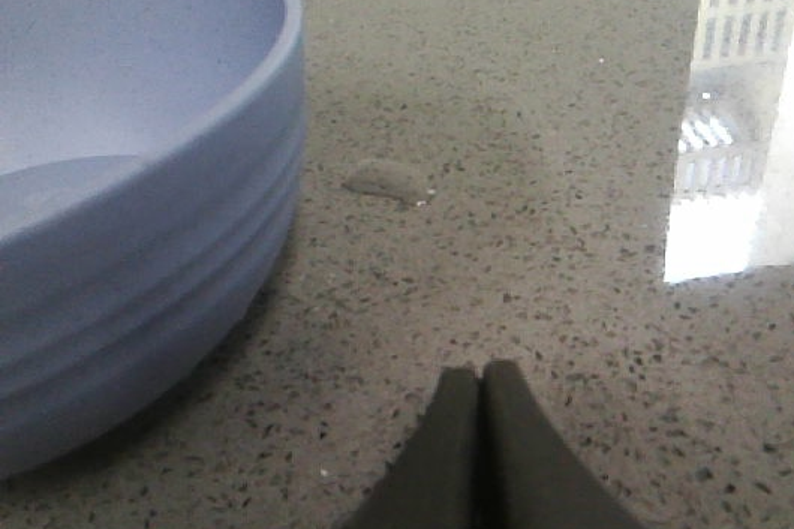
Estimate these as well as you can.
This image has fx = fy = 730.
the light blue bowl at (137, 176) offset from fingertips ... 5.1 cm left, 4.0 cm up, 0.4 cm forward
